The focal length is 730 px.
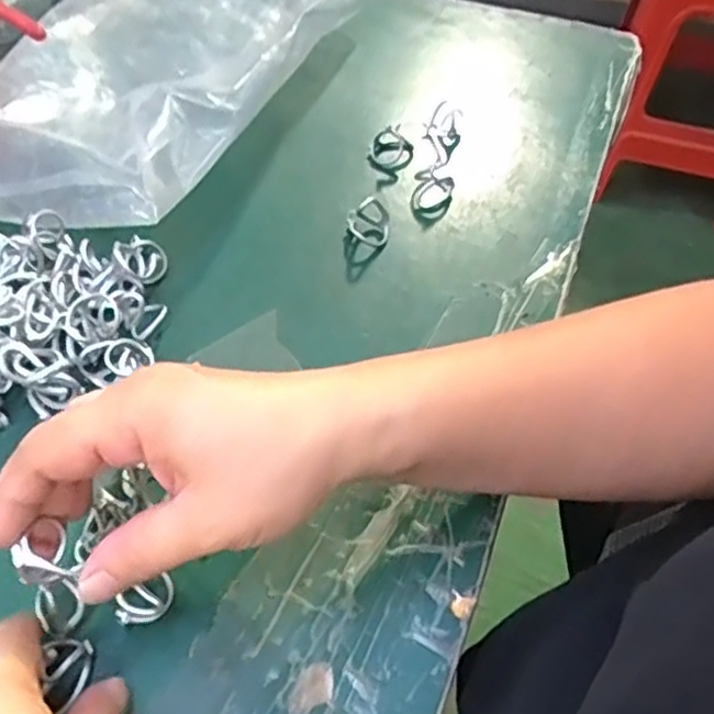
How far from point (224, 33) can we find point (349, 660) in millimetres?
409

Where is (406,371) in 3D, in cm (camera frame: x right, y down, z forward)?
(1.8, 0.5, 26.6)

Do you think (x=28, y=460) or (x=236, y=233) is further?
(x=236, y=233)

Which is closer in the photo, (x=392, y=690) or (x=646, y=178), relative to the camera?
(x=392, y=690)

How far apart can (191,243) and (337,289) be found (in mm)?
89

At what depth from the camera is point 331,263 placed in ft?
1.38

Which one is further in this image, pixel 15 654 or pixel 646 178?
pixel 646 178

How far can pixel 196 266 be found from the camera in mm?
413

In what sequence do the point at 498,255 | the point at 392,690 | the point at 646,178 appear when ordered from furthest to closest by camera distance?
the point at 646,178, the point at 498,255, the point at 392,690

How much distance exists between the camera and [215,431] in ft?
0.76

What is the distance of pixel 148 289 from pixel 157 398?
0.18 meters

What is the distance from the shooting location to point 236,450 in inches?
9.17

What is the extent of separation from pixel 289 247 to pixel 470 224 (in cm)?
10.9

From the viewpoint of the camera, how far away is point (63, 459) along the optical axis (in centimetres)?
23.5

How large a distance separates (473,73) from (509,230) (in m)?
0.15

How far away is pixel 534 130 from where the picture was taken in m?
0.48

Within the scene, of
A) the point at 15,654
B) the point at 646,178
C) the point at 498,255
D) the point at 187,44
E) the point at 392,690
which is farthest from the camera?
the point at 646,178

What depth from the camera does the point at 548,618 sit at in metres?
0.33

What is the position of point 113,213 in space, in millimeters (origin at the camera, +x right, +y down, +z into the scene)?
(-133, -78, 401)

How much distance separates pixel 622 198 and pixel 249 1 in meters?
1.25

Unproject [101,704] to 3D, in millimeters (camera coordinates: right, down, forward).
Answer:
(-89, 122, 257)

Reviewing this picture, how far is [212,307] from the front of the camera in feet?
1.31

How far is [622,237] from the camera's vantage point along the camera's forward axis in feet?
5.47
